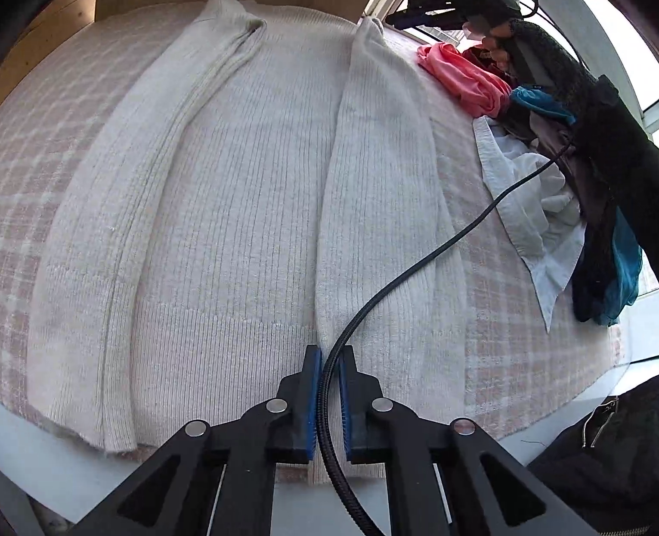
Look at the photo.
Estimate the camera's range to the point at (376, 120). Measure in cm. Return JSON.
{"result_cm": 21.3}
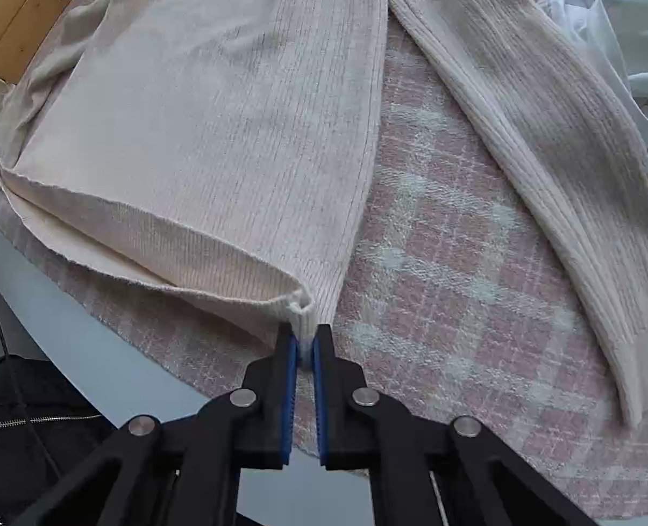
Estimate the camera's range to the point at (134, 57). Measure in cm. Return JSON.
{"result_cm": 19.6}
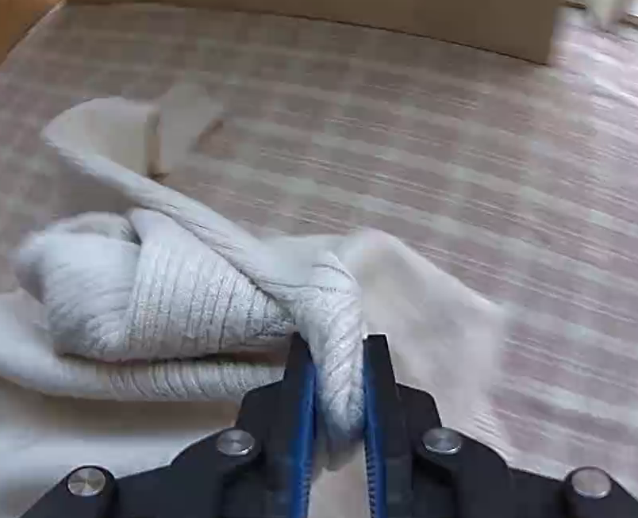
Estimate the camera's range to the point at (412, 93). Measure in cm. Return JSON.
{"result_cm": 30.1}
